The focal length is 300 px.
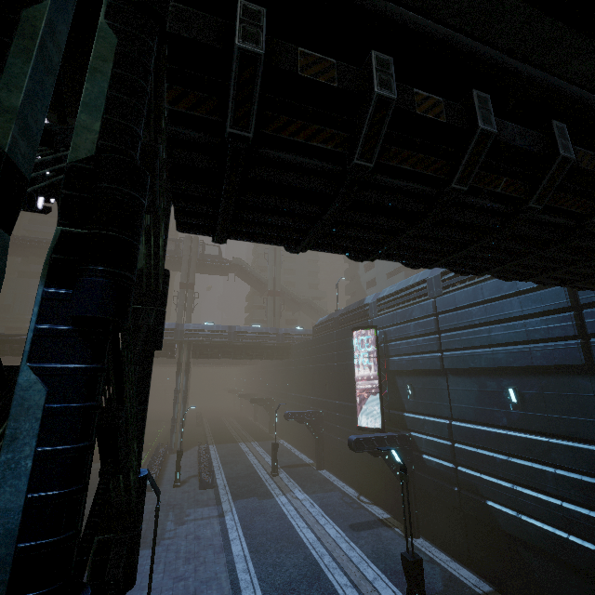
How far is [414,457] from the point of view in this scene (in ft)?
52.6

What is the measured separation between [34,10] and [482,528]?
18.4 metres

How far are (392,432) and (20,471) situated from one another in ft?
57.7

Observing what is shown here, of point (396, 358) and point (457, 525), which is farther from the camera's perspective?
point (396, 358)

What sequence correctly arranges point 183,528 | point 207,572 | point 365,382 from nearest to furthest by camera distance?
point 207,572 → point 183,528 → point 365,382

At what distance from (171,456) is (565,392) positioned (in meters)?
33.1

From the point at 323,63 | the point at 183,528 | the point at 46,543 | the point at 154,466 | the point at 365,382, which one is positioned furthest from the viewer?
the point at 154,466

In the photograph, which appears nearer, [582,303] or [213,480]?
[582,303]

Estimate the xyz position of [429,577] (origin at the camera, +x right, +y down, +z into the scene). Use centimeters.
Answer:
(544, 1150, 1221)

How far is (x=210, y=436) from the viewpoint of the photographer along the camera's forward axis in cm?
4122

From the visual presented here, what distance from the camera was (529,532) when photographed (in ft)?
34.3

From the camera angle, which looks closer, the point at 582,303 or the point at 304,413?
the point at 582,303

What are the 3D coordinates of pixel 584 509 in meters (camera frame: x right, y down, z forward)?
(8.80, 6.52, 9.13)

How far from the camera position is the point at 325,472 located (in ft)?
83.9

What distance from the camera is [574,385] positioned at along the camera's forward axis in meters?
9.74

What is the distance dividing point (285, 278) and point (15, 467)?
219 ft

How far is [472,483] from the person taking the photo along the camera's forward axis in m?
12.7

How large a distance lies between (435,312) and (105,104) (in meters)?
15.9

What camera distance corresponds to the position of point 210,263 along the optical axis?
50719 mm

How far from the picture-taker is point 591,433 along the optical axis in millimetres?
9219

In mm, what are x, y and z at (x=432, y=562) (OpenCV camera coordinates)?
(5993, 11759, 13180)

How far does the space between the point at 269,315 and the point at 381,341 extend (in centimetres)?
3145

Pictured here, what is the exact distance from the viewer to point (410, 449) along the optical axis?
1612 cm
